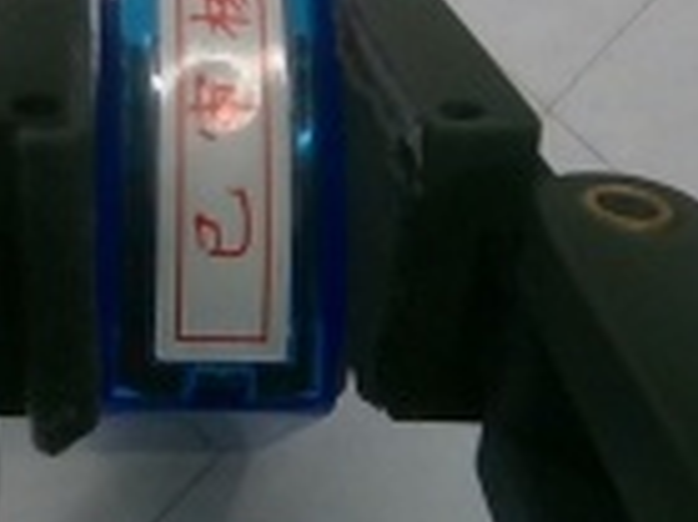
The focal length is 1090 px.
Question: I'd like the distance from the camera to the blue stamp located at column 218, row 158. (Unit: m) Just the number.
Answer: 0.099

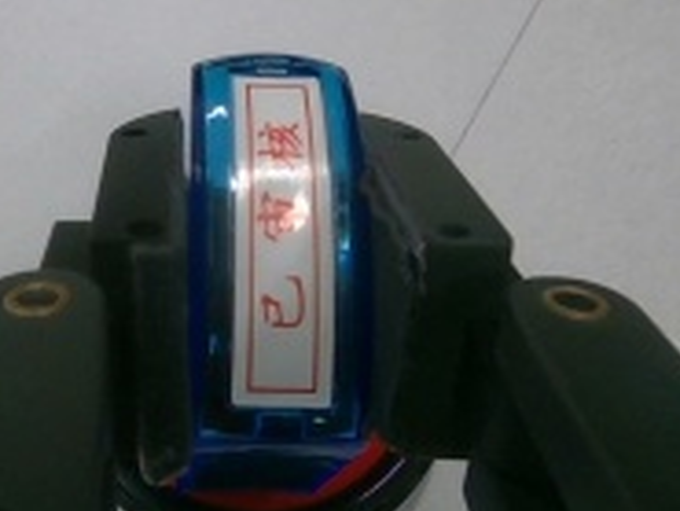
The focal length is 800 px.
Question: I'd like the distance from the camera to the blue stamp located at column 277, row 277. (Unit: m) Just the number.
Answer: 0.100

